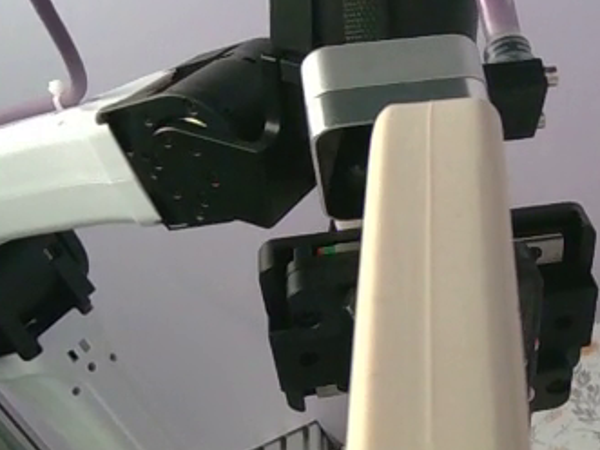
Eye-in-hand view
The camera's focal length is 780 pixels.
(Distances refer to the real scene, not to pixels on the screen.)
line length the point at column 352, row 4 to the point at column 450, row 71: 92 mm.
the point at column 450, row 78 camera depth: 178 mm.
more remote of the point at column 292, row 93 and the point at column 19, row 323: The point at column 19, row 323.
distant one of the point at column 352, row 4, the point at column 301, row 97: The point at column 301, row 97.
